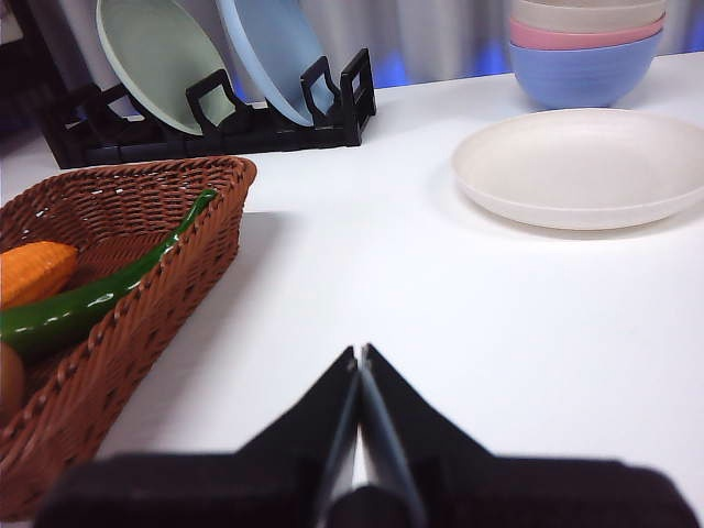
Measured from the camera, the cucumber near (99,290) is 308 millimeters away.
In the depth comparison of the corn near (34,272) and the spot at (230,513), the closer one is the spot at (230,513).
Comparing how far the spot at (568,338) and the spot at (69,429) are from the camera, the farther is the spot at (568,338).
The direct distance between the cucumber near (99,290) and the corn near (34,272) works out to 52 millimeters.
